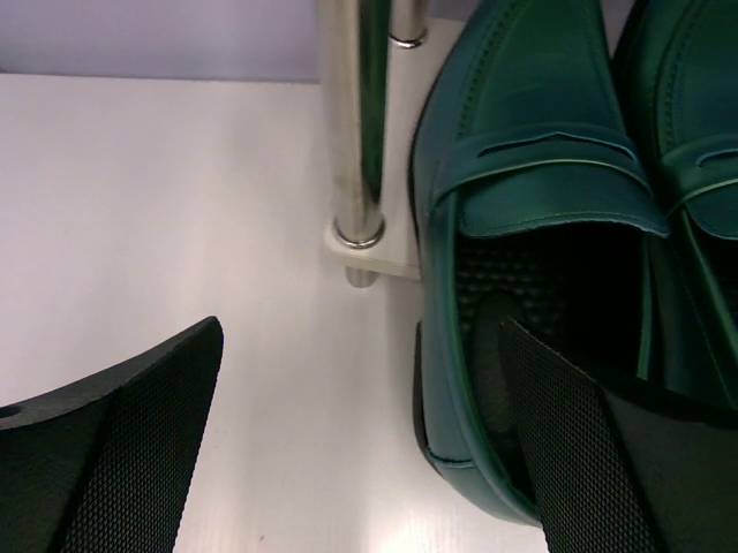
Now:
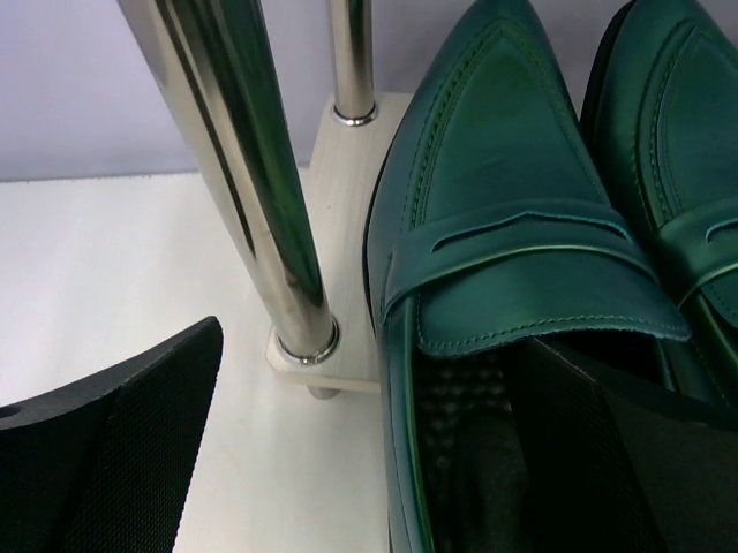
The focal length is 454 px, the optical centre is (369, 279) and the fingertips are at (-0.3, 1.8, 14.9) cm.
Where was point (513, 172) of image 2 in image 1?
[549, 98]
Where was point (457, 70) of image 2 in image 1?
[509, 4]
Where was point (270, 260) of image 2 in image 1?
[352, 148]
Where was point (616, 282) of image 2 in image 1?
[619, 190]
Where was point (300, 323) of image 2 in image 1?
[359, 210]
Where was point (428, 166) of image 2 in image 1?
[476, 88]
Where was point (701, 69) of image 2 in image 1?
[724, 20]
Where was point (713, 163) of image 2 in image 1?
[716, 104]
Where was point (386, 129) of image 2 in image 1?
[436, 53]
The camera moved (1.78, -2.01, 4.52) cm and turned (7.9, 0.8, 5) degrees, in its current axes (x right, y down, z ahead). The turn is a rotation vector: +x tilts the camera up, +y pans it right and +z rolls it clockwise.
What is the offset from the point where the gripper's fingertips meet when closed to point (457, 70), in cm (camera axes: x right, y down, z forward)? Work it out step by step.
Same point in image 1: (509, 4)
Lens distortion: small, but there's too little parallax to triangulate reliably
Estimated depth ≈ 19.5 cm
Right of the camera = (x - centre x) * depth / focal length = (457 - 369) * 19.5 / 454 = 3.8 cm
Down from the camera = (y - centre y) * depth / focal length = (70 - 279) * 19.5 / 454 = -9.0 cm
Offset = (right, down, depth) - fingertips = (3.8, -9.0, 19.5) - (-0.3, 1.8, 14.9) = (4.1, -10.8, 4.6) cm
Would the fingertips close on that exact spot? no
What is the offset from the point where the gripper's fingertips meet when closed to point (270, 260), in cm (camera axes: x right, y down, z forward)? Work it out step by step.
Same point in image 1: (352, 148)
Lens distortion: small
With the camera's turn undone = (352, 148) rotated by (-7.9, -0.8, -5) degrees = (338, 216)
Disparity in x = 338 - 270 = 68 px
Pixels from centre = 338 - 369 = -31 px
Depth = (focal length * move right - pixels from centre * move ahead) / disparity = (454 * 1.78 - (-31) * 4.52) / 68 = (808.12 - (-140.12)) / 68 = 948.24 / 68 = 13.9 cm
Right of the camera = (x - centre x) * depth / focal length = (270 - 369) * 13.9 / 454 = -3.0 cm
Down from the camera = (y - centre y) * depth / focal length = (260 - 279) * 13.9 / 454 = -0.6 cm
Offset = (right, down, depth) - fingertips = (-3.0, -0.6, 13.9) - (-0.3, 1.8, 14.9) = (-2.7, -2.4, -1.0) cm
Would the fingertips close on that exact spot? no
